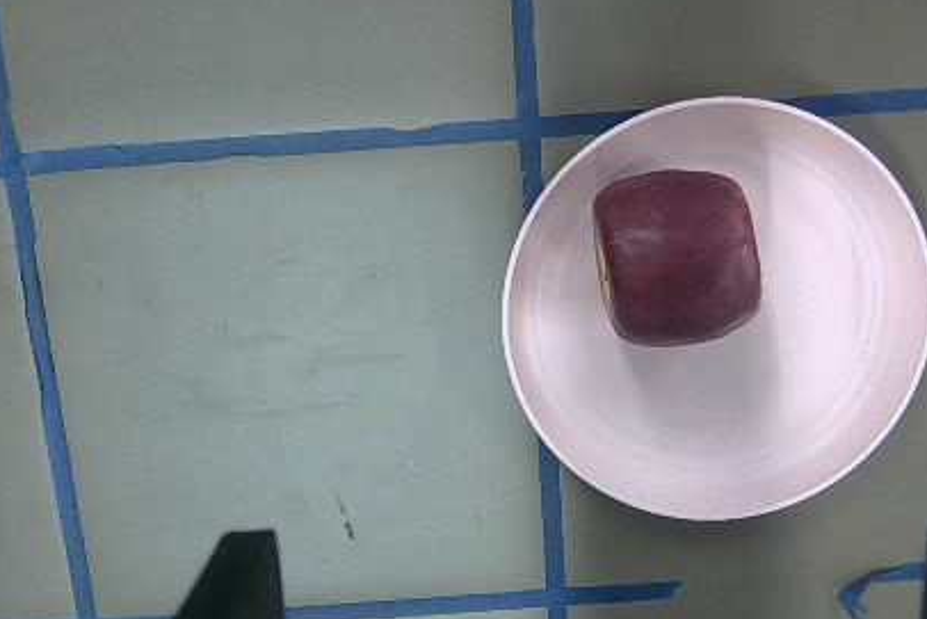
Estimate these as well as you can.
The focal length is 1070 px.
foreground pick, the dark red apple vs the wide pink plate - The dark red apple.
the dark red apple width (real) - 6cm.
